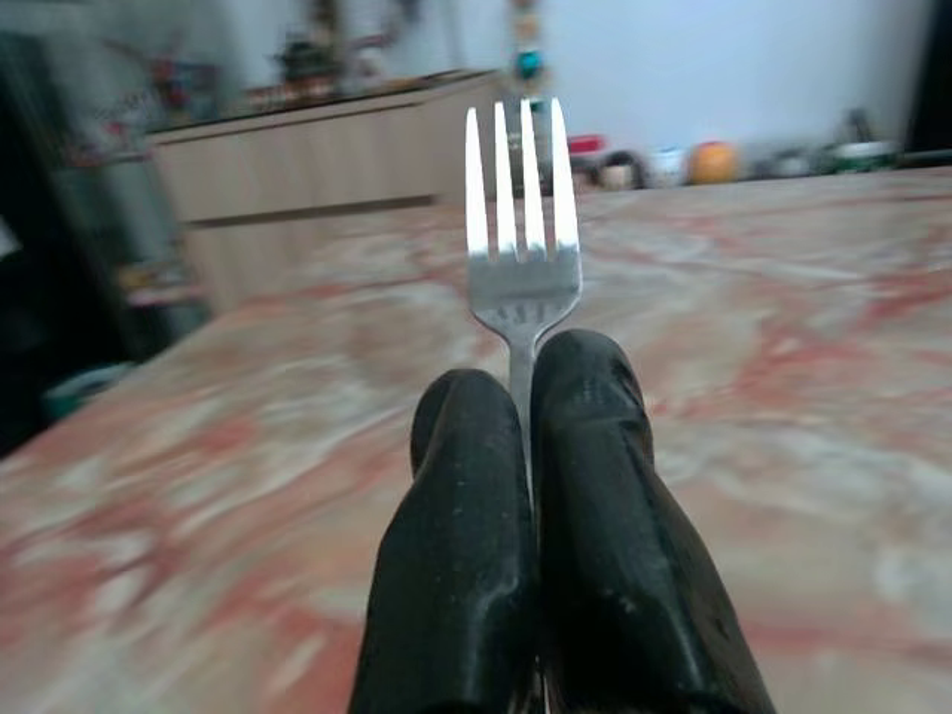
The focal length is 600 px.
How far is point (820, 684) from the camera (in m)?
0.199
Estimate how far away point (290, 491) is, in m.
0.337
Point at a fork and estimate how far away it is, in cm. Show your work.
Location: (524, 290)
Edge pixels: (471, 307), (576, 302)
Span in pixels = sqrt((576 - 471)^2 + (307 - 302)^2) = 105 px
Real span ≈ 2.1 cm
Distance from the camera = focal length * real span / span in pixels = 600 * 2.1 / 105 = 12.0 cm
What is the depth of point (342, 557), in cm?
28.6
